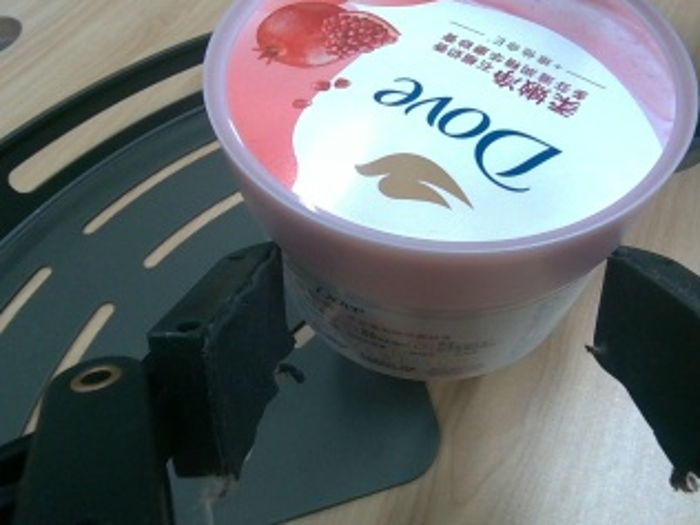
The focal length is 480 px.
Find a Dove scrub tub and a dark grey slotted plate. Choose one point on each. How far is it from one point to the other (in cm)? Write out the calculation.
Dove scrub tub: at (455, 129), depth ≈ 7.6 cm
Dark grey slotted plate: at (348, 430), depth ≈ 17.1 cm
Offset in the image plane ≈ 8.6 cm
Depth offset = 17.1 − 7.6 = 9.5 cm
Straight-line distance = √(offset in the image plane² + depth offset²) = √(8.6² + 9.5²) = 12.8 cm
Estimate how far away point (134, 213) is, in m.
0.229
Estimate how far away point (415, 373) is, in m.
0.108
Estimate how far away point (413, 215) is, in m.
0.069
